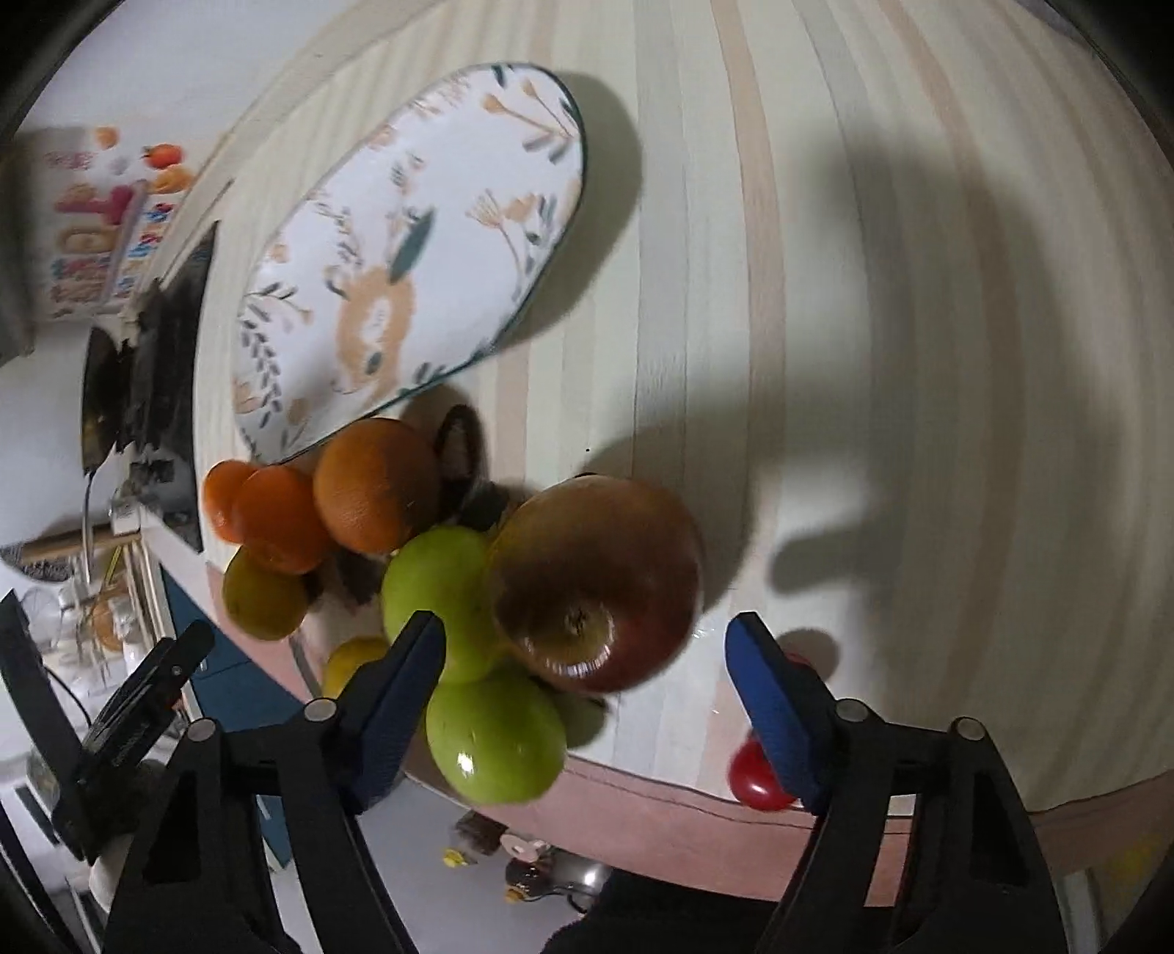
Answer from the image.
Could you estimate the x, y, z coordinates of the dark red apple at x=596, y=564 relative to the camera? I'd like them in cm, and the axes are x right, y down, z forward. (0.3, 1.5, 10.5)
